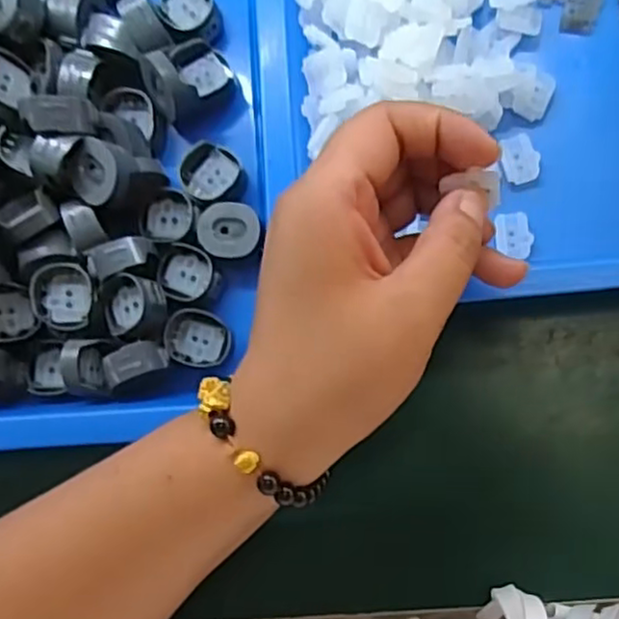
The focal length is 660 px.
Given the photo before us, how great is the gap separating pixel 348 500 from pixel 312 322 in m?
0.156

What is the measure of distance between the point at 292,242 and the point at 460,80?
0.139 m

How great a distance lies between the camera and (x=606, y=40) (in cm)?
31.9

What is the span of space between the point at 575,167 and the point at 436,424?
14.9cm

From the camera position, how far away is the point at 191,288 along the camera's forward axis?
0.336 m

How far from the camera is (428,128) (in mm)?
233

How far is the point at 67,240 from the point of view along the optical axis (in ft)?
1.098

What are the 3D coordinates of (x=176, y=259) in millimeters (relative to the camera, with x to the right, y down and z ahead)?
(-56, -17, 339)

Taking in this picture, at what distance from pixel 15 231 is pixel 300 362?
7.00 inches

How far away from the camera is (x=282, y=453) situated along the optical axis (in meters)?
0.220

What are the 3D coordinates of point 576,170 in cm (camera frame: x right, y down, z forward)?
(12.8, -6.3, 30.9)

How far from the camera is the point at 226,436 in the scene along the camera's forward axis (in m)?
0.226

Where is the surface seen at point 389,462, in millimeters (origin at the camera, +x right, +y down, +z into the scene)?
(45, 85, 347)

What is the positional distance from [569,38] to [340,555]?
276 millimetres

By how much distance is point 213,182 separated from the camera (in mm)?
343

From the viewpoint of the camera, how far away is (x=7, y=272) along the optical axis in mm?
335

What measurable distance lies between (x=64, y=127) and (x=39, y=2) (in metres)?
0.063

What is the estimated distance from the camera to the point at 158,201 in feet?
1.141
